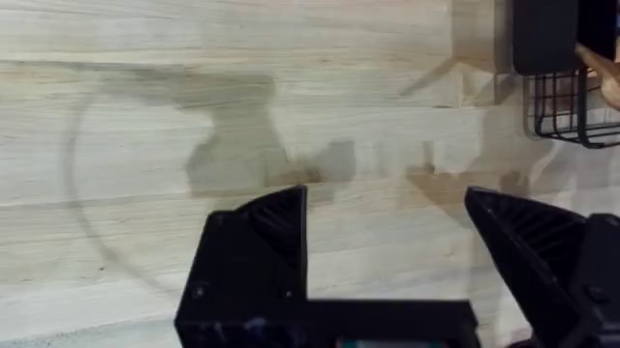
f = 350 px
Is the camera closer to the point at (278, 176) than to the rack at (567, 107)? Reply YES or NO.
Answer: YES
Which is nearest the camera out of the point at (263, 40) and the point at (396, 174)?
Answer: point at (263, 40)
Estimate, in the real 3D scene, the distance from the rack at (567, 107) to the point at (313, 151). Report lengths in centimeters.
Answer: 41.3
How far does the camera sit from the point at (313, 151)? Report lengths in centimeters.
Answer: 43.3
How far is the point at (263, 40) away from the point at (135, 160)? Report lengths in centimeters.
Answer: 19.3
